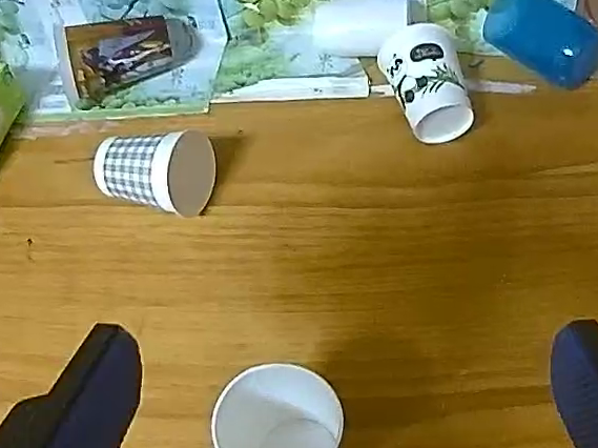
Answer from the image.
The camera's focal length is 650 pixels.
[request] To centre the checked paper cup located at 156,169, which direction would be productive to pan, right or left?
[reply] Left
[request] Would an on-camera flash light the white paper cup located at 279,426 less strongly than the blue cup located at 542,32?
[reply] No
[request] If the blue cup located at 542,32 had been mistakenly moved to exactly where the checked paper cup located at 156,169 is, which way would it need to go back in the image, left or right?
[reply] Right
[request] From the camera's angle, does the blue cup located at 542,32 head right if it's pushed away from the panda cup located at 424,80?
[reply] Yes
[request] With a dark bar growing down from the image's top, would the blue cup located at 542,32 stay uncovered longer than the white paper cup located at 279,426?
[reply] No
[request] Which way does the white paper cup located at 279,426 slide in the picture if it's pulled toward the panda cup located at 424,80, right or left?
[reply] Right
